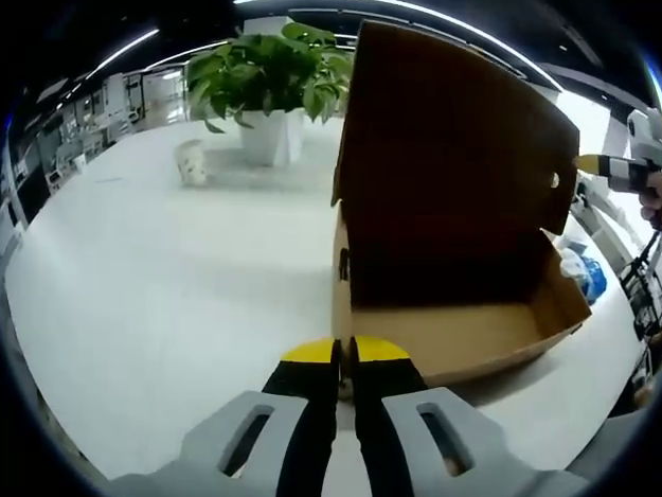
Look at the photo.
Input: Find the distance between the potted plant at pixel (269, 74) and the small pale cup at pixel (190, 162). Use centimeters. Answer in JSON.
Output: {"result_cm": 22.0}
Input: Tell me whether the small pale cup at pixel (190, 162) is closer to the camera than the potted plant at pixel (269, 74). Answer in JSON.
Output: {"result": false}
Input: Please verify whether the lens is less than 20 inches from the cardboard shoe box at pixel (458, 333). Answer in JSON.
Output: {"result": true}
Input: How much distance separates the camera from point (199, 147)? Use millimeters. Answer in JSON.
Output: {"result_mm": 354}
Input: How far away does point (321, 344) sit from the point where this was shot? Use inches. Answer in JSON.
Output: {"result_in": 4.0}
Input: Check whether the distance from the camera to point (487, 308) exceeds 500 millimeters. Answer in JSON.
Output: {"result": false}
